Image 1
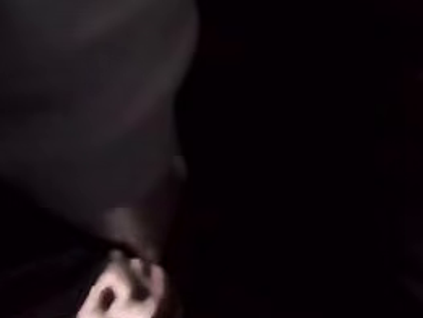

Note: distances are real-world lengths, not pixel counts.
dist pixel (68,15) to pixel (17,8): 0.008 m
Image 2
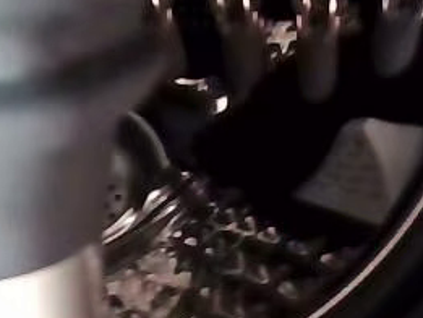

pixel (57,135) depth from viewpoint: 0.058 m
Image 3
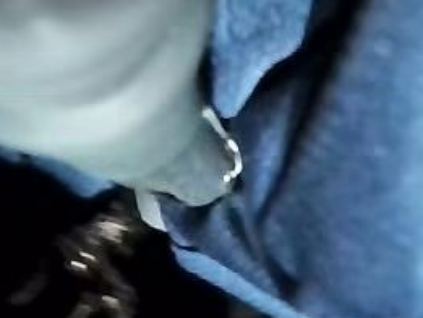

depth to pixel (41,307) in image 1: 0.097 m
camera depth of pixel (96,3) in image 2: 0.055 m
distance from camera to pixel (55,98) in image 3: 0.078 m
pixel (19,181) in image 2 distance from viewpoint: 0.060 m
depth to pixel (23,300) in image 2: 0.067 m
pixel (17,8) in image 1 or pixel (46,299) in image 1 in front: pixel (17,8) in image 1
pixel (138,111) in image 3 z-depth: 0.082 m
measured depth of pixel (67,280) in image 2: 0.070 m
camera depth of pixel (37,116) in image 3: 0.083 m
